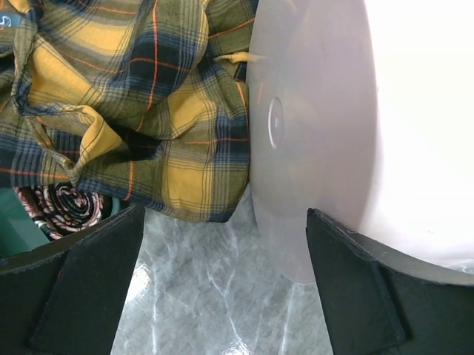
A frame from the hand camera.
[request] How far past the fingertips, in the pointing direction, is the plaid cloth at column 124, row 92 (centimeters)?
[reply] around 11 centimeters
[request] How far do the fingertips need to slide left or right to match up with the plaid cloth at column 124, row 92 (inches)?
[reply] left by 3 inches
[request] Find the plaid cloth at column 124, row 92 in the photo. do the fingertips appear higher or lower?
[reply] lower
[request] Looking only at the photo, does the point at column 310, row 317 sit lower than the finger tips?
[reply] yes
